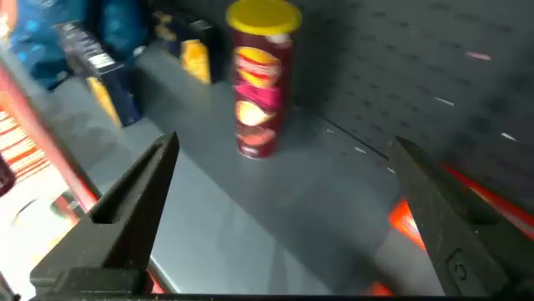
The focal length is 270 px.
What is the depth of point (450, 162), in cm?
33.3
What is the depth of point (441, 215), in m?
0.09
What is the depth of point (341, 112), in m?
0.40
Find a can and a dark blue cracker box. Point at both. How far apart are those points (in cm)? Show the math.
Can: at (264, 20), depth ≈ 28.7 cm
Dark blue cracker box: at (92, 63), depth ≈ 39.3 cm
Difference across the image ≈ 24.9 cm
Depth difference = 39.3 - 28.7 = 10.6 cm
Total distance = √(difference across the image² + depth difference²) = √(24.9² + 10.6²) = 27.1 cm
